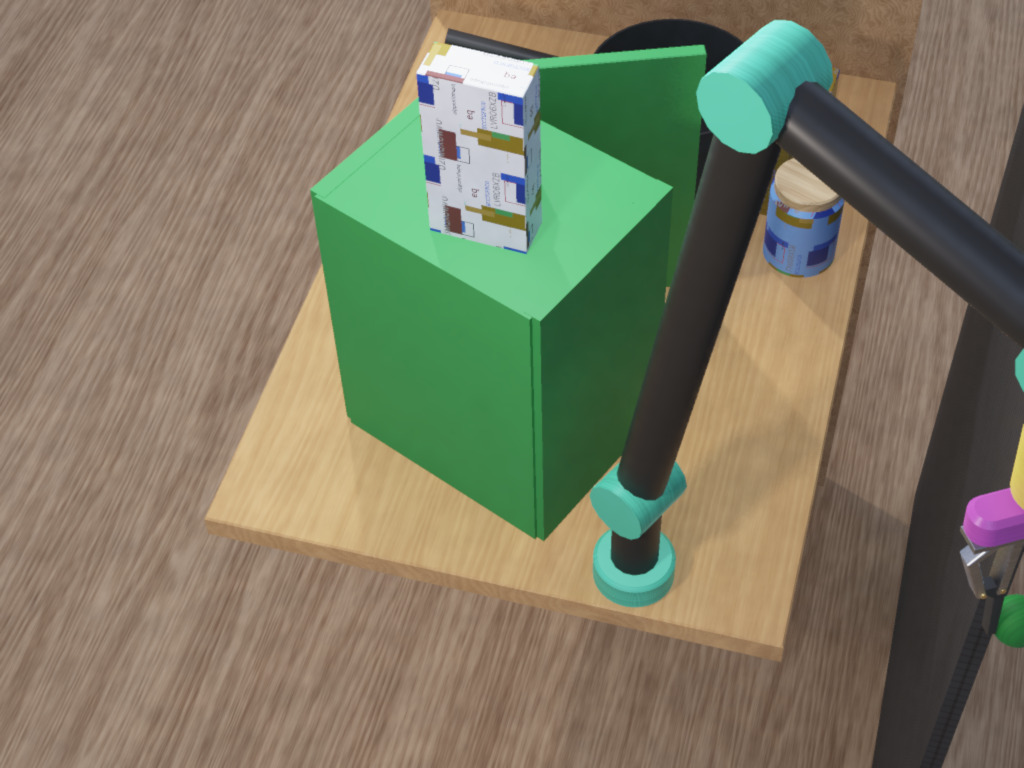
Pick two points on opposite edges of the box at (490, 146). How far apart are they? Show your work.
Physical size ≈ 9.8 cm
Opposite edges: (423, 148), (540, 146)
Size in the image = √((540 - 423)² + (148 - 146)²) = 117 px
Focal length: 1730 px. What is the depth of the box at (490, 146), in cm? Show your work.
Depth = focal length × physical size / size in the image = 1730 × 9.8 / 117 = 144.9 cm
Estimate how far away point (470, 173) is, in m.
1.45
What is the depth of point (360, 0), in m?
3.58
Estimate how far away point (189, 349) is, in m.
3.00
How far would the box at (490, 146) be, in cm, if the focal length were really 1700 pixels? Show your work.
Depth = focal length × physical size / size in the image = 1700 × 9.8 / 117 = 142.4 cm
